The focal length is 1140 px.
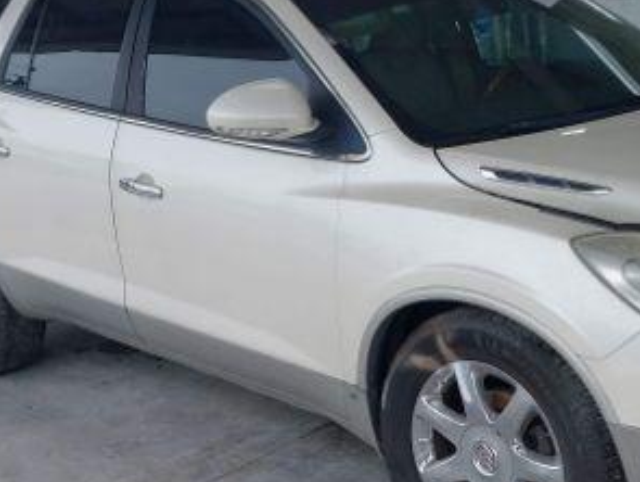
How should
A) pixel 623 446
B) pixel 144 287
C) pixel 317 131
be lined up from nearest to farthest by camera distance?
pixel 623 446
pixel 317 131
pixel 144 287

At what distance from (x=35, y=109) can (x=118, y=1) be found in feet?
1.80

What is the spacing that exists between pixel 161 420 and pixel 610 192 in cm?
233

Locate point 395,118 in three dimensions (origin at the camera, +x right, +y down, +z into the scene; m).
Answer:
(0.22, -0.35, 3.27)

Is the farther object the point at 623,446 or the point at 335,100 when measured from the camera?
the point at 335,100

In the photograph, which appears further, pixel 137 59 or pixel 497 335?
pixel 137 59

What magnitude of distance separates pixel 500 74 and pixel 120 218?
4.55ft

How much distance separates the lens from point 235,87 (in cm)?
351

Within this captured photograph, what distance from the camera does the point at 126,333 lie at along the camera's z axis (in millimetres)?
4251

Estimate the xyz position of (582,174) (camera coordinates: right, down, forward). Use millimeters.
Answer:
(685, -174, 2929)

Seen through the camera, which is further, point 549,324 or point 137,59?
point 137,59

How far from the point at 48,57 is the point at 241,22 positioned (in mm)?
1091

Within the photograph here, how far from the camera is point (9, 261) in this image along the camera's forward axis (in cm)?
469

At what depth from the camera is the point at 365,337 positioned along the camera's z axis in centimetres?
321

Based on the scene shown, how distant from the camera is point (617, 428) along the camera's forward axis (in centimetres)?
258

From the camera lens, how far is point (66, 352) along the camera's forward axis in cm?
543

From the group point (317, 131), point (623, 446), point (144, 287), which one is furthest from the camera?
point (144, 287)

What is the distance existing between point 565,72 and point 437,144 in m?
0.80

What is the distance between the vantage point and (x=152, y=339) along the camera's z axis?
13.5ft

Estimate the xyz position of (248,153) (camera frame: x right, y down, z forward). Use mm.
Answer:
(-214, -268, 3548)

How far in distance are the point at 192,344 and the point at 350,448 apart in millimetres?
689

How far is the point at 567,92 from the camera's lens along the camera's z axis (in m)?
3.64

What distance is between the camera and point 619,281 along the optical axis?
2.60 meters
